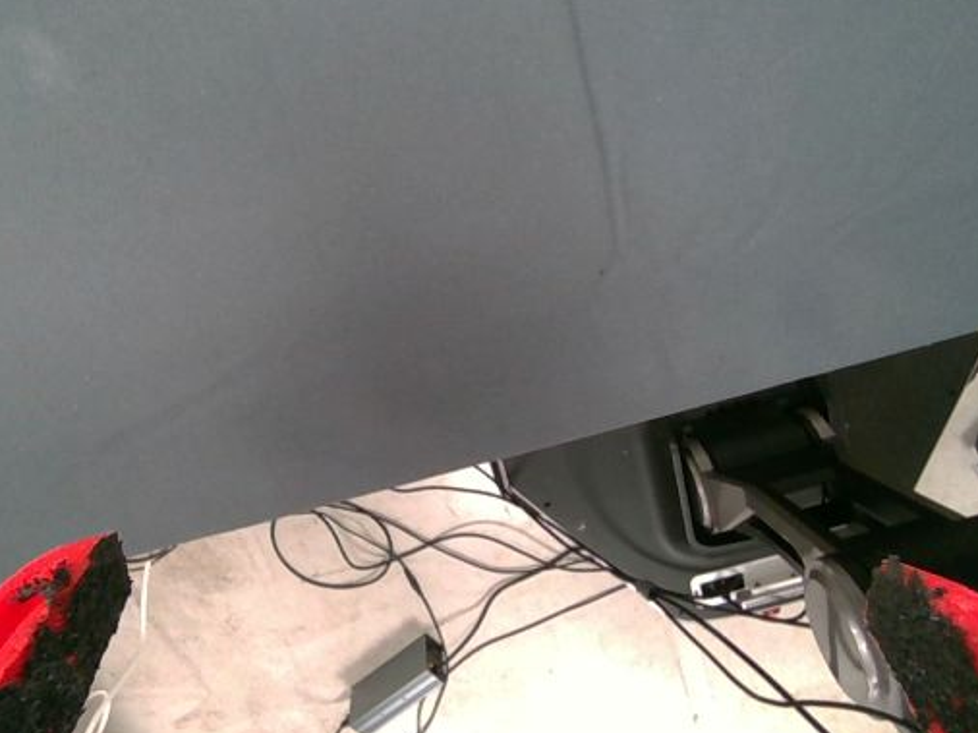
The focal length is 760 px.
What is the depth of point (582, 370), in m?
0.307
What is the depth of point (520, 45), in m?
0.255
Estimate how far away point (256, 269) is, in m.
0.284
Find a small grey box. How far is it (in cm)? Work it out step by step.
Position in the image: (414, 670)
Opposite edges: (380, 665), (409, 704)
Span in pixels = √((409 - 380)² + (704 - 665)²) = 49 px
Physical span ≈ 10.6 cm
Distance from the camera = focal length · physical span / span in pixels = 760 · 10.6 / 49 = 164.4 cm
